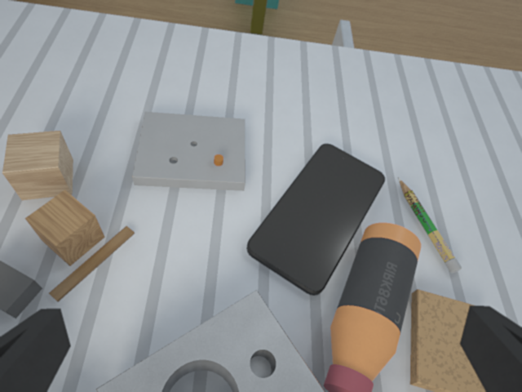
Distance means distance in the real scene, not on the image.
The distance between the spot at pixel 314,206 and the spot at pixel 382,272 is 93 millimetres.
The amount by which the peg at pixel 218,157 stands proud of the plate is 7 millimetres.
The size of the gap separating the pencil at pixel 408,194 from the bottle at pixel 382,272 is 36 millimetres.
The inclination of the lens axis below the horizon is 56 deg.
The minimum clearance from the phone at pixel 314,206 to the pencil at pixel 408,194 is 14 millimetres.
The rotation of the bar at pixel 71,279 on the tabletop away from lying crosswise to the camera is 53 deg.
